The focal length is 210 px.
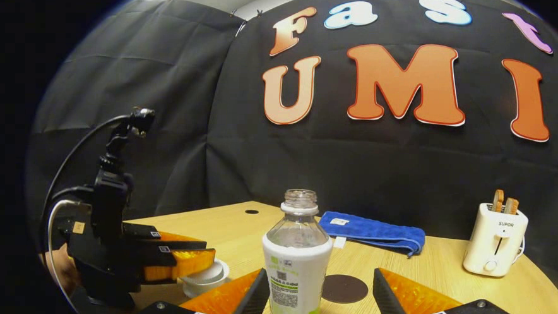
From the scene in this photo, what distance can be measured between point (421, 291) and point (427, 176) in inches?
19.04

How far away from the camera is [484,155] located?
0.32m

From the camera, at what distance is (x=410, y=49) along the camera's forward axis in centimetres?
46.0

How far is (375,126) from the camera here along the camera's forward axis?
54.0 centimetres

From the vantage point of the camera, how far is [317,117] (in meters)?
0.67

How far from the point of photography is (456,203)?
0.38 metres

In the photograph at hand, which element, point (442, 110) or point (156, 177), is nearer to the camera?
point (442, 110)

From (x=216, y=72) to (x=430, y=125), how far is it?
1.22 metres

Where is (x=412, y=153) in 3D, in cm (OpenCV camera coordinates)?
(35.9, -2.3, 46.7)

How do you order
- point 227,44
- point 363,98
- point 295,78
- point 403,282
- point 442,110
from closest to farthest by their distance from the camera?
point 403,282 → point 442,110 → point 363,98 → point 295,78 → point 227,44

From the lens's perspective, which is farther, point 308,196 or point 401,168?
point 401,168

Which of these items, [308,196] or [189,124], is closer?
[308,196]

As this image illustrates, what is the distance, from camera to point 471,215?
34.2 cm

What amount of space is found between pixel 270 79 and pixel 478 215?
0.91 meters

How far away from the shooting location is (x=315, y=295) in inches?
5.51

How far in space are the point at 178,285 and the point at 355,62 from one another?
0.81 m

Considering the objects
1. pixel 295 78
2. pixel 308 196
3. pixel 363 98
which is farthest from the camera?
pixel 295 78

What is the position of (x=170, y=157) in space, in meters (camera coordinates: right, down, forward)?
(-0.606, -0.018, 1.010)

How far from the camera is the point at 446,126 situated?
0.40 meters

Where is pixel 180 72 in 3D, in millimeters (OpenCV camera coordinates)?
(-630, -602, 1046)

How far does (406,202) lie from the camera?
0.47m

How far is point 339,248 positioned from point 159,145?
104.3cm

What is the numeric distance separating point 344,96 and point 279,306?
25.28 inches
